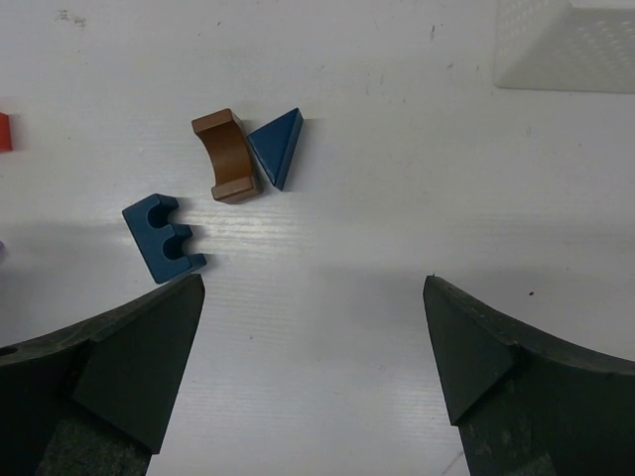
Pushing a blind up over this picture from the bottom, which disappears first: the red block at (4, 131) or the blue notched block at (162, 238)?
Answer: the blue notched block
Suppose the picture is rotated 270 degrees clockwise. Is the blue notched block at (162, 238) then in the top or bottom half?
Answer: bottom
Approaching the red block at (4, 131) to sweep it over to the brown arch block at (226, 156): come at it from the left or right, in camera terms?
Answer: left
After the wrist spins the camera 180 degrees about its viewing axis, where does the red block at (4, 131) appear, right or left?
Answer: right
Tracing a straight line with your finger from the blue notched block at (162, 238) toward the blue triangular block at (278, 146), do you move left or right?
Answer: right
